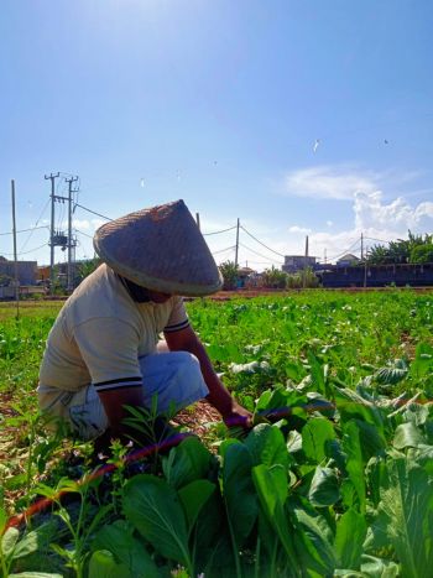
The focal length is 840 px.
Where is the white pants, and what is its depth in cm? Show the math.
Location: (157, 386)
Edge pixels: (47, 415), (201, 374)
Apparent size = √((201 − 47)² + (415 − 374)²) = 159 px
Physical size ≈ 57.1 cm
Depth = focal length × physical size / apparent size = 840 × 57.1 / 159 = 301.7 cm
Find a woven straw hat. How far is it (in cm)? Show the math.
Location: (160, 250)
Edge pixels: (99, 228), (222, 277)
Apparent size = √((222 − 99)² + (277 − 228)²) = 132 px
Physical size ≈ 43.0 cm
Depth = focal length × physical size / apparent size = 840 × 43.0 / 132 = 273.6 cm
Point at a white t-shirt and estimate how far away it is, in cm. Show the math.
Location: (105, 334)
Edge pixels: (40, 376), (177, 296)
Apparent size = √((177 − 40)² + (376 − 296)²) = 159 px
Physical size ≈ 52.3 cm
Depth = focal length × physical size / apparent size = 840 × 52.3 / 159 = 276.3 cm
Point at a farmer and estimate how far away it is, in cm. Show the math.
Location: (131, 327)
Edge pixels: (92, 438), (181, 201)
Apparent size = √((181 − 92)² + (438 − 201)²) = 253 px
Physical size ≈ 84.5 cm
Depth = focal length × physical size / apparent size = 840 × 84.5 / 253 = 280.6 cm
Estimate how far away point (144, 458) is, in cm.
266.3
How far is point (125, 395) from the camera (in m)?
2.673
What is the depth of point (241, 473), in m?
2.235
